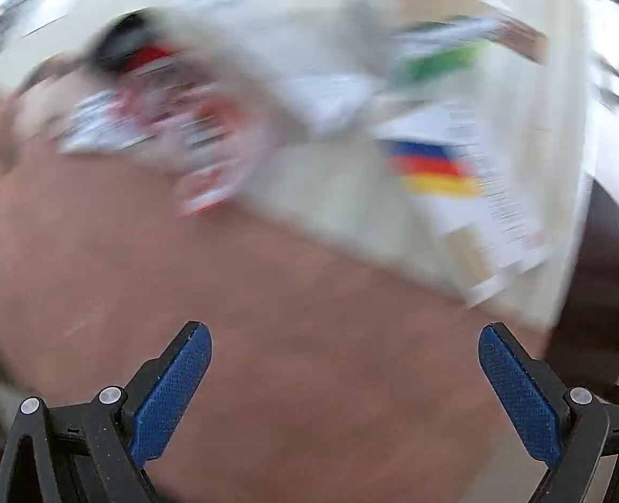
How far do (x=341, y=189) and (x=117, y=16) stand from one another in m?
0.351

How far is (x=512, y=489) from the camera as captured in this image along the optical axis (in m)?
0.201

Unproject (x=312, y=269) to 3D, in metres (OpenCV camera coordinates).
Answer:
(0.002, 0.013, 0.237)

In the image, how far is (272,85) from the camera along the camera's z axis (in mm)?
242

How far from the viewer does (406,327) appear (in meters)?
0.228

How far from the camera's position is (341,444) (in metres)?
0.227

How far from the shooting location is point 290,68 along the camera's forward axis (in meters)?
0.241

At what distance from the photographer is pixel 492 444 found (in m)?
0.209

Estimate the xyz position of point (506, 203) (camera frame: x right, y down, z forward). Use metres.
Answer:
(0.148, -0.035, 0.217)

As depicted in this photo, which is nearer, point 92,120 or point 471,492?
point 471,492

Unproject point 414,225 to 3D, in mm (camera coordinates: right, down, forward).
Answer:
(74, -18, 227)

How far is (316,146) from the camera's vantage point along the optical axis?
23.7 cm

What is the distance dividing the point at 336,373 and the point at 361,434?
0.056 meters

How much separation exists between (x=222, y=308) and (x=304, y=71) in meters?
0.196

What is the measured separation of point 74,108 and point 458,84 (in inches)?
15.24

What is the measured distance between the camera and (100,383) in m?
0.255

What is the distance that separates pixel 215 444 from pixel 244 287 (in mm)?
142

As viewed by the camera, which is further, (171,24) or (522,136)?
(171,24)

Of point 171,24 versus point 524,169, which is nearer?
point 524,169

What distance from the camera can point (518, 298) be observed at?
0.214m

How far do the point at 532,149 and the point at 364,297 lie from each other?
0.599ft
